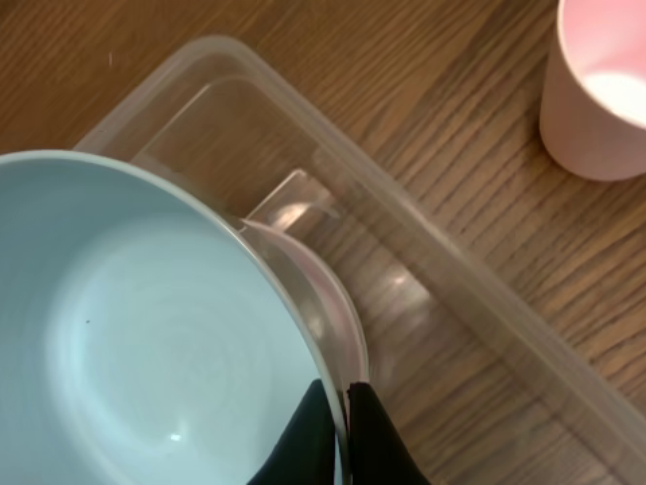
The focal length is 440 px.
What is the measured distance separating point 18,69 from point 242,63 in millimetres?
171

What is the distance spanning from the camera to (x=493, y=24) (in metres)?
0.219

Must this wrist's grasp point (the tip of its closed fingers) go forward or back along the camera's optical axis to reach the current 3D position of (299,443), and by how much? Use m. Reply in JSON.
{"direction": "back", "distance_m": 0.029}

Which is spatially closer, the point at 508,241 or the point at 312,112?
the point at 508,241

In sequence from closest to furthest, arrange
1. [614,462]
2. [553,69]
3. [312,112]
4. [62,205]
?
[62,205]
[553,69]
[614,462]
[312,112]

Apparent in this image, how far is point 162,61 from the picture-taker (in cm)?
27.4

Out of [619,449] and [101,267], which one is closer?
[101,267]

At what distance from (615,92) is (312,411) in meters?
0.207

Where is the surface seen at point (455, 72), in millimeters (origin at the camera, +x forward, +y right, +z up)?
(221, 68, 87)

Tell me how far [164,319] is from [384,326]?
112 mm

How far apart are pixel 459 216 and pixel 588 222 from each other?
0.190 feet

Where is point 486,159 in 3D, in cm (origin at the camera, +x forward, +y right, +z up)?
(21.0, 8.0, 4.1)

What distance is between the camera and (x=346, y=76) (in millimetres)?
238

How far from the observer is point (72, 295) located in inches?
5.34

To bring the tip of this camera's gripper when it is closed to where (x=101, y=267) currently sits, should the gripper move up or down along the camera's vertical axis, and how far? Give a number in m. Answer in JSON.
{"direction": "up", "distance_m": 0.027}

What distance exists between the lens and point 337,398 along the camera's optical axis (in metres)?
0.084

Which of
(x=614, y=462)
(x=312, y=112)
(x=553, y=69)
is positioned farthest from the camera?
(x=312, y=112)

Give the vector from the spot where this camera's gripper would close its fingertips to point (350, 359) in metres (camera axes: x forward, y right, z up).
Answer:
(0.104, 0.009, -0.019)

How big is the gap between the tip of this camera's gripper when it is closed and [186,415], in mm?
64

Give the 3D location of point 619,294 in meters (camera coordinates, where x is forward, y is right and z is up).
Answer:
(0.185, 0.131, -0.023)

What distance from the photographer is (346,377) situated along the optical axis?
19.3cm

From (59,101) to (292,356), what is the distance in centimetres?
26.5

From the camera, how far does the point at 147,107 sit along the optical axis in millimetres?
272

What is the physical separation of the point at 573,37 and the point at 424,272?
11.6 centimetres

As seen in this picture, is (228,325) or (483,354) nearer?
(228,325)

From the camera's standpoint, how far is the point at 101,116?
0.281 metres

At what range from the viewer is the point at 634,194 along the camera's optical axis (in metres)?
0.189
